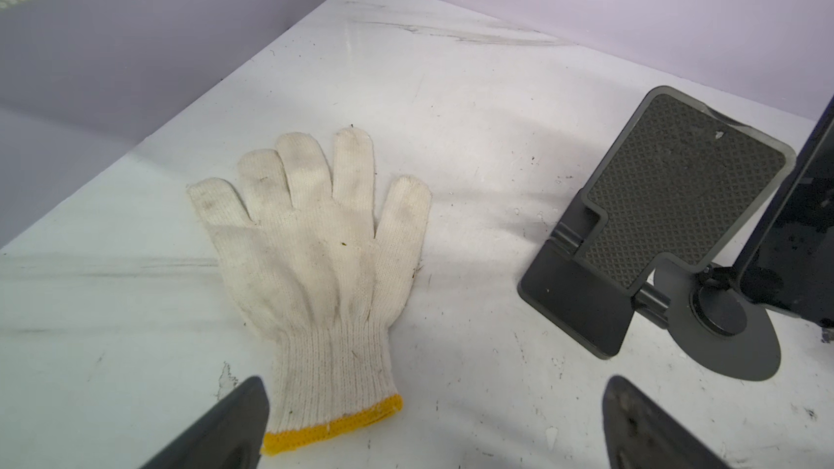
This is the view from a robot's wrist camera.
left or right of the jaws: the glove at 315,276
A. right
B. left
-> B.
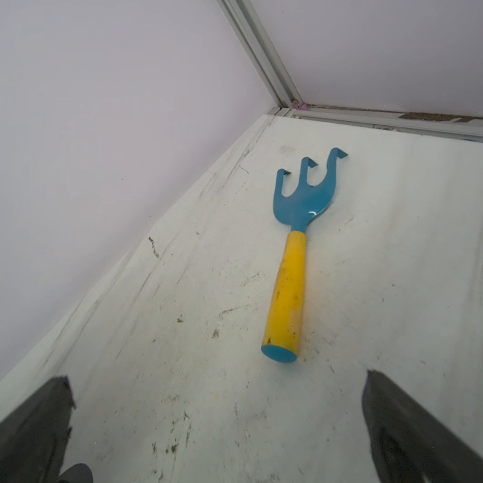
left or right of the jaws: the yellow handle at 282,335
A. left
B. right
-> B.
